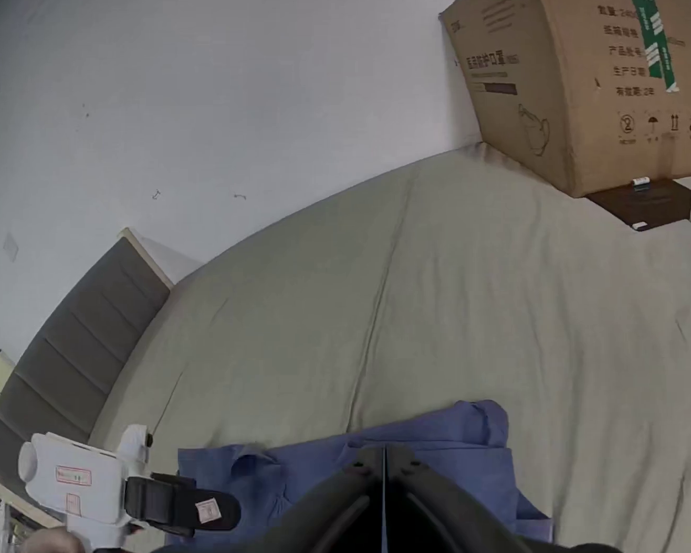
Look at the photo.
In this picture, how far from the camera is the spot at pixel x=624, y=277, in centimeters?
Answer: 28.1 centimeters
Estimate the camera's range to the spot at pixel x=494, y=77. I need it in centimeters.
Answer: 62.1 centimeters
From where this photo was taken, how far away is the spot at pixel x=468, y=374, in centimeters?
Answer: 29.5 centimeters
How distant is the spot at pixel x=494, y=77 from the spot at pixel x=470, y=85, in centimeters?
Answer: 23.3 centimeters
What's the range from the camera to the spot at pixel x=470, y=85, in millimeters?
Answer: 824 millimeters
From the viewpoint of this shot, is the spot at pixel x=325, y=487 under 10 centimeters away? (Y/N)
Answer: Y
